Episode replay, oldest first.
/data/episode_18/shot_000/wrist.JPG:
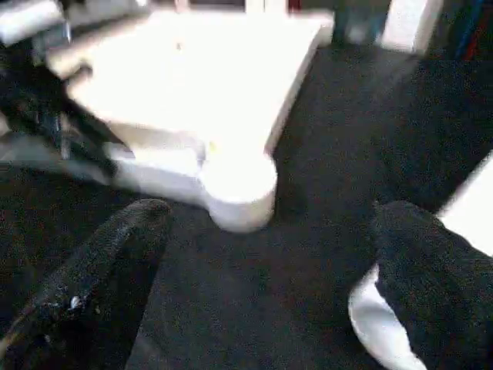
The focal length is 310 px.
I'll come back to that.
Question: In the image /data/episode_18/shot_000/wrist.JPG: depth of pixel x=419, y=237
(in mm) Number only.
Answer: 77

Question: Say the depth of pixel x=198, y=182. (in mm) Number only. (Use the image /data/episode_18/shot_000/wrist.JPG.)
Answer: 278

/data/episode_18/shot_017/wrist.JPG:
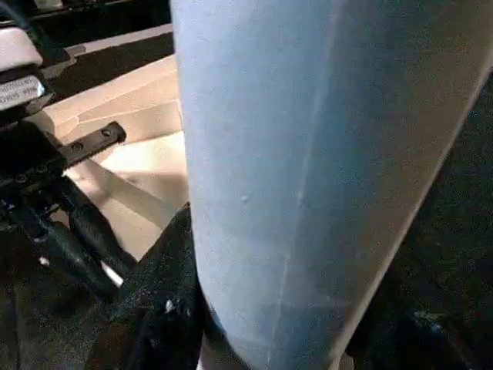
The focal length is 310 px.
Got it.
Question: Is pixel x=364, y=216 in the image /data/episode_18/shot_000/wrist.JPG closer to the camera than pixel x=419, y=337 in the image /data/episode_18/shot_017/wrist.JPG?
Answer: nope

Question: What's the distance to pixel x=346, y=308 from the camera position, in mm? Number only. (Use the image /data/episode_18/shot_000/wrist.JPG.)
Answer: 206

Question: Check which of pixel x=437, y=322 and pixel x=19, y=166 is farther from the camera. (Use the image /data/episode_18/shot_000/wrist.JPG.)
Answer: pixel x=19, y=166

